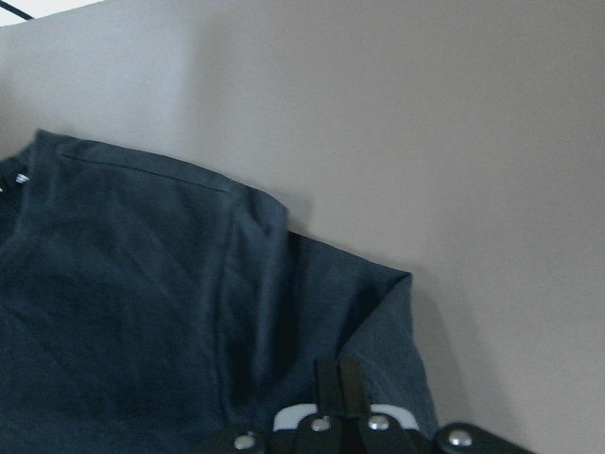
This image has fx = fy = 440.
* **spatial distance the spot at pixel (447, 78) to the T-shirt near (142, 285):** 0.212 meters.
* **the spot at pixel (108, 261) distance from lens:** 0.265 meters.
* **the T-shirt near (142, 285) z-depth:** 0.257 meters.
